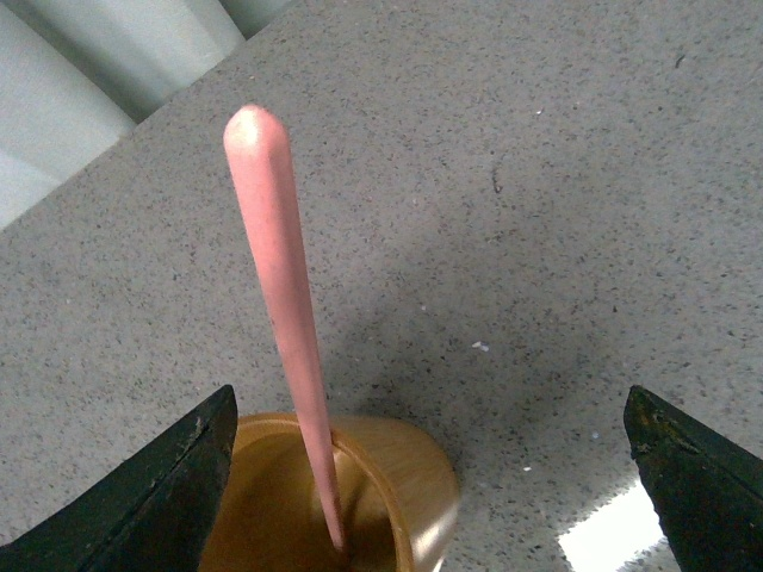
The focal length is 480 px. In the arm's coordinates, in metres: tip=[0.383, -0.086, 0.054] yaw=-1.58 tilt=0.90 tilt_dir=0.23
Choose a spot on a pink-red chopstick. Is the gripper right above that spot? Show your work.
Pink-red chopstick: pixel (283, 290)
Where the gripper would land: (481, 433)
Gap right in the picture ≈ -0.014 m
Gap up in the picture ≈ 0.012 m
Picture right, in the arm's axes = (cos(yaw), sin(yaw)) = (cos(-1.58), sin(-1.58)) = (-0.009, -1.000)
Picture up, in the arm's axes = (-sin(yaw), cos(yaw)) = (1.000, -0.009)
Move = gap right × picture right + gap up × picture up = -0.014 × (-0.009, -1.000) + 0.012 × (1.000, -0.009) = (0.012, 0.014) m
Goal = tip + move = (0.383, -0.086) + (0.012, 0.014) = (0.395, -0.072) m
Length of the move = √(0.012² + 0.014²) = 0.018 m
Lined up (within 0.02 m)? 0.018 < 0.02, so yes
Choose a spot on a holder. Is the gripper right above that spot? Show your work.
Holder: pixel (394, 489)
Where the gripper would land: (481, 433)
Gap right in the picture ≈ -0.014 m
Gap up in the picture ≈ -0.020 m
Picture right, in the arm's axes = (cos(yaw), sin(yaw)) = (cos(-1.58), sin(-1.58)) = (-0.009, -1.000)
Picture up, in the arm's axes = (-sin(yaw), cos(yaw)) = (1.000, -0.009)
Move = gap right × picture right + gap up × picture up = -0.014 × (-0.009, -1.000) + (-0.020) × (1.000, -0.009) = (-0.020, 0.014) m
Goal = tip + move = (0.383, -0.086) + (-0.020, 0.014) = (0.363, -0.072) m
Length of the move = √((-0.020)² + 0.014²) = 0.024 m
Lined up (within 0.02 m)? 0.024 ≥ 0.02, so no
